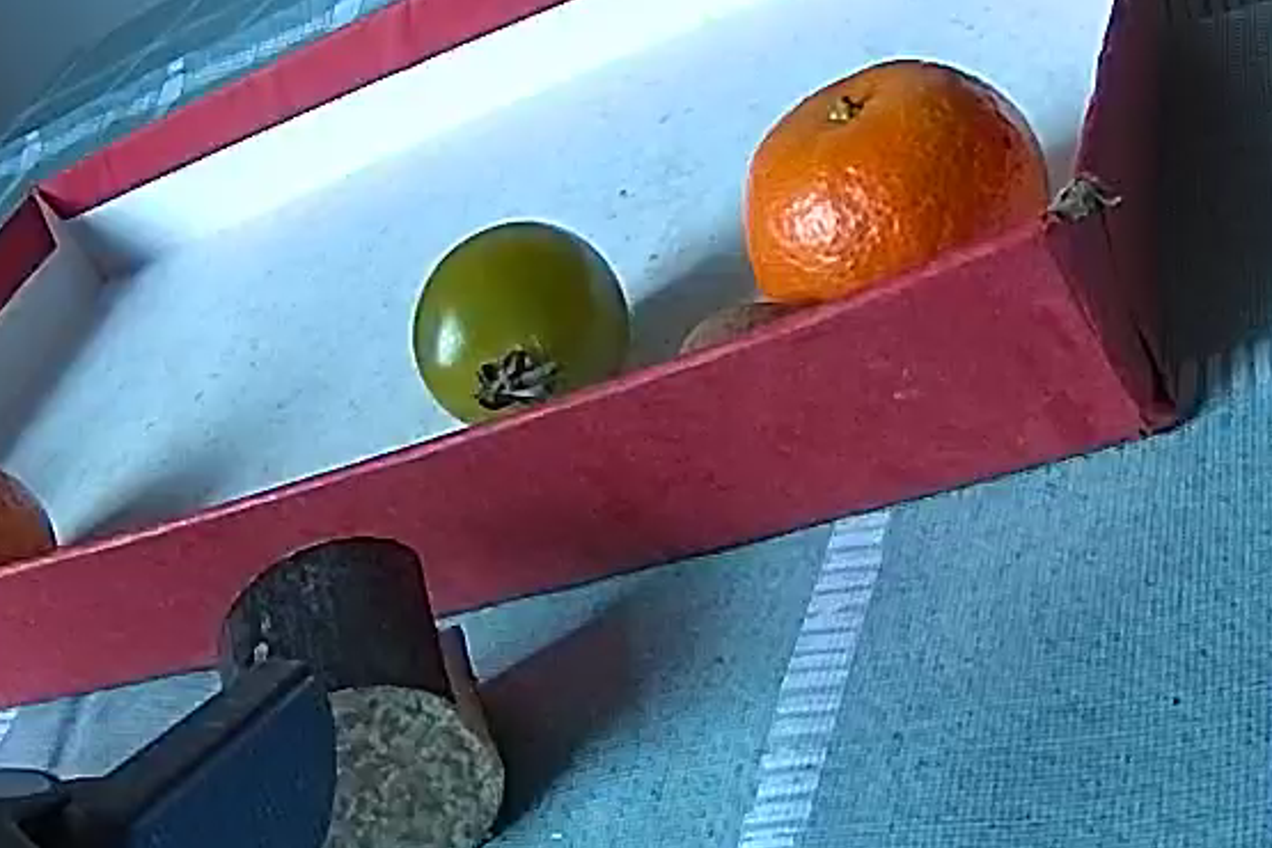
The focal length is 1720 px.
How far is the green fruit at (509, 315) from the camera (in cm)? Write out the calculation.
Real size ~ 3.5 cm
Edge pixels: (413, 348), (617, 280)
Apparent size = sqrt((617 - 413)**2 + (348 - 280)**2) = 215 px
Distance = focal length * real size / apparent size = 1720 * 3.5 / 215 = 28.0 cm
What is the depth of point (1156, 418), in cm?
21.1
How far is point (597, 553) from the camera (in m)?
0.237
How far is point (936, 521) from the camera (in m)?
0.219
